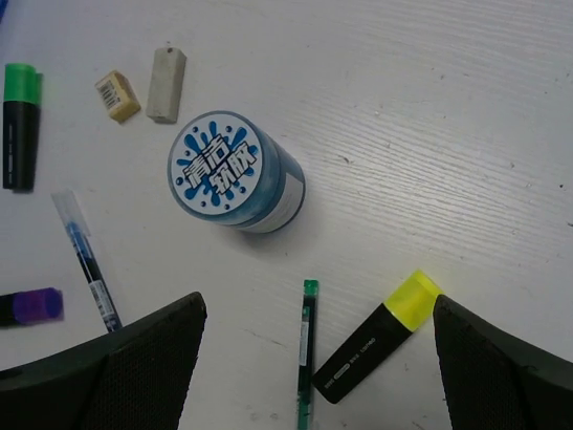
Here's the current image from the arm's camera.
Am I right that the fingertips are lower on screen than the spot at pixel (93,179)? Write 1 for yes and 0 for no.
1.
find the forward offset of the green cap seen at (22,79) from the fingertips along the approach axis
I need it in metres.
0.247 metres more.
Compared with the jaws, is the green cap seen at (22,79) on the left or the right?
Left, no doubt.
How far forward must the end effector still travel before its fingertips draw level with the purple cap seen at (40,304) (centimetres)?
9.2 centimetres forward.
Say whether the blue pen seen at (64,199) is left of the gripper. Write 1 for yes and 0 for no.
1
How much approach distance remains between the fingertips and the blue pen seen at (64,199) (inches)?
About 6.7 inches along the axis.
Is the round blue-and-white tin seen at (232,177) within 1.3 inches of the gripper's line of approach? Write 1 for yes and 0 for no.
0
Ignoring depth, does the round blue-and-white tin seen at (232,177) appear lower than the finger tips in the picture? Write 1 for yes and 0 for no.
0.
